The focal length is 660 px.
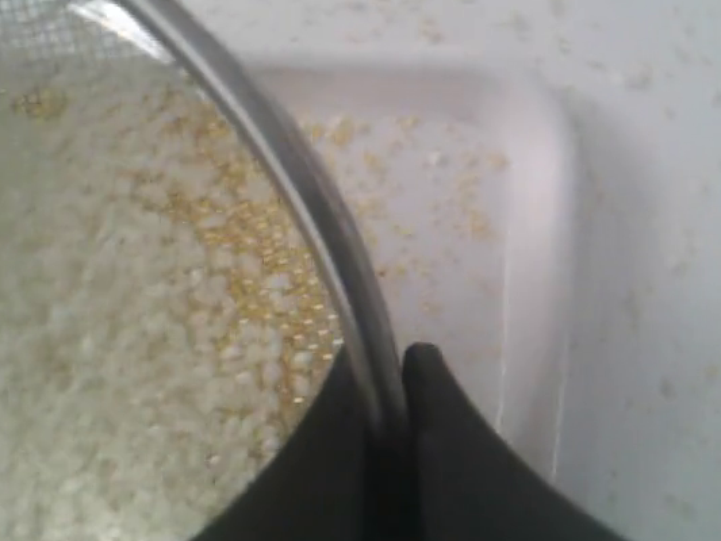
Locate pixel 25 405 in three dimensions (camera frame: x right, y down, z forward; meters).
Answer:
(-0.065, 0.026, 0.133)

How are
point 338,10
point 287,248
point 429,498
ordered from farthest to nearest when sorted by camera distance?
point 338,10 > point 287,248 > point 429,498

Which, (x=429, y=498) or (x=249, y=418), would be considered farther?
(x=249, y=418)

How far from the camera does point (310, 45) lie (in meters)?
0.19

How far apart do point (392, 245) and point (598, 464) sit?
9.0 cm

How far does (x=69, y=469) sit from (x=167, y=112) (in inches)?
2.87

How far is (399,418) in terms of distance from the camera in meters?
0.09

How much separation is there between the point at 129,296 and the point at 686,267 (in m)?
0.15

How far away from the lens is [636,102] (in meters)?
0.19

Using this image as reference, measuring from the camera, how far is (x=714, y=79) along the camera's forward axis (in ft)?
0.62

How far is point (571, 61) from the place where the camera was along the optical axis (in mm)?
187

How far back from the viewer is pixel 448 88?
18.9cm

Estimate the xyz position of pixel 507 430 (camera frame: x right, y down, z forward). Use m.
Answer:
(0.044, 0.047, 0.198)

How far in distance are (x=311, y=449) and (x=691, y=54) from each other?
164 millimetres

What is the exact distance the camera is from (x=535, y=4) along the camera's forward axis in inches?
7.38

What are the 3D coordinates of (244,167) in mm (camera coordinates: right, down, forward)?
(-22, -19, 124)

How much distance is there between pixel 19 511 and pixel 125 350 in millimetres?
39

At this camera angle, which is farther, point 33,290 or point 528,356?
point 528,356

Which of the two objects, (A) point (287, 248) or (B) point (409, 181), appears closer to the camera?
(A) point (287, 248)

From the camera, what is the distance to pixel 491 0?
0.616 ft

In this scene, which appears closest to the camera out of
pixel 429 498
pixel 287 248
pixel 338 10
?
pixel 429 498

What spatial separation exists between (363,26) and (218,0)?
1.66 inches

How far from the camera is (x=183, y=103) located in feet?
0.40
